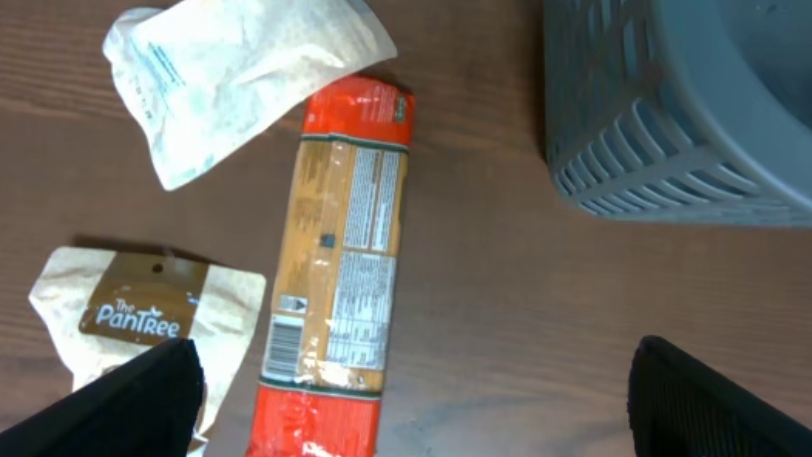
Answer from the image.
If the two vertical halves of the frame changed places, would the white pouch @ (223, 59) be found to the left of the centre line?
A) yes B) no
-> B
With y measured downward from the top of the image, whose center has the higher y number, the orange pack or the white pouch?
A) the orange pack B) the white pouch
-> A
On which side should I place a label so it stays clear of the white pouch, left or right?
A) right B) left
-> A
